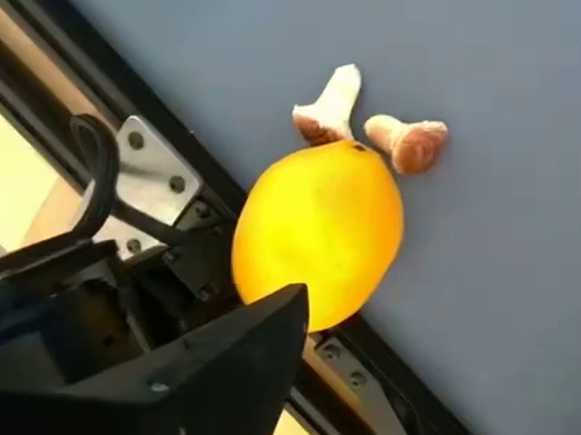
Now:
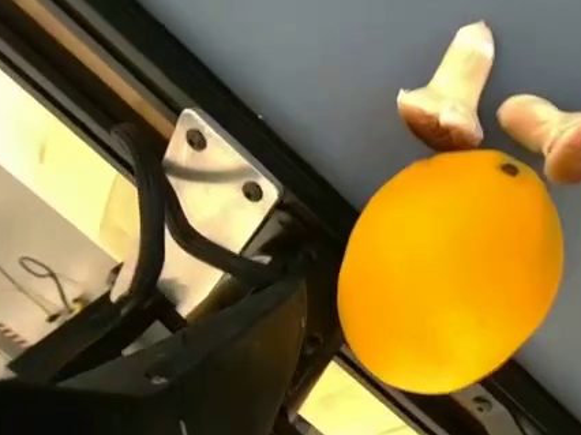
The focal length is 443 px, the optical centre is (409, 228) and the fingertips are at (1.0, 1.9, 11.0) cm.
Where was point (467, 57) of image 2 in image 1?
[342, 85]
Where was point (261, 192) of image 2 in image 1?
[184, 185]
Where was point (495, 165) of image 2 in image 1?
[349, 146]
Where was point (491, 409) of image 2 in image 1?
[365, 384]
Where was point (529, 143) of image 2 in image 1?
[383, 146]
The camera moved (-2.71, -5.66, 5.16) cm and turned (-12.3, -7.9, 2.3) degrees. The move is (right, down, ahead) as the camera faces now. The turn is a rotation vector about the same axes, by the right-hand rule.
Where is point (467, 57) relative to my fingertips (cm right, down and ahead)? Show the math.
Match in image 1: (342, 85)
Lens distortion: small
Corrected for the turn = (342, 85) rotated by (12.3, 7.9, -2.3) degrees = (392, -25)
Parallax in y = -25 - 57 = -82 px
Pixels from centre = -25 - 228 = -253 px
Depth = (focal length · move down - pixels from centre · move ahead) / parallax = (443 · (-5.66) - (-253) · 5.16) / (-82) = (-2507.38 - (-1305.48)) / (-82) = -1201.9 / (-82) = 14.7 cm
Right of the camera = (x - centre x) · depth / focal length = (467 - 409) · 14.7 / 443 = 1.9 cm
Down from the camera = (y - centre y) · depth / focal length = (57 - 228) · 14.7 / 443 = -5.7 cm
From the fingertips = (right, down, depth) - fingertips = (1.9, -5.7, 14.7) - (1.0, 1.9, 11.0) = (0.9, -7.6, 3.7) cm
Between the fingers? no
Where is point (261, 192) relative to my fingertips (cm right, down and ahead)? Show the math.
Match in image 1: (184, 185)
Lens distortion: small
Corrected for the turn = (184, 185) rotated by (12.3, 7.9, -2.3) degrees = (246, 99)
Parallax in y = 99 - 192 = -93 px
Pixels from centre = 99 - 228 = -129 px
Depth = (focal length · move down - pixels from centre · move ahead) / parallax = (443 · (-5.66) - (-129) · 5.16) / (-93) = (-2507.38 - (-665.64)) / (-93) = -1841.74 / (-93) = 19.8 cm
Right of the camera = (x - centre x) · depth / focal length = (261 - 409) · 19.8 / 443 = -6.6 cm
Down from the camera = (y - centre y) · depth / focal length = (192 - 228) · 19.8 / 443 = -1.6 cm
From the fingertips = (right, down, depth) - fingertips = (-6.6, -1.6, 19.8) - (1.0, 1.9, 11.0) = (-7.6, -3.5, 8.8) cm
Between the fingers? no
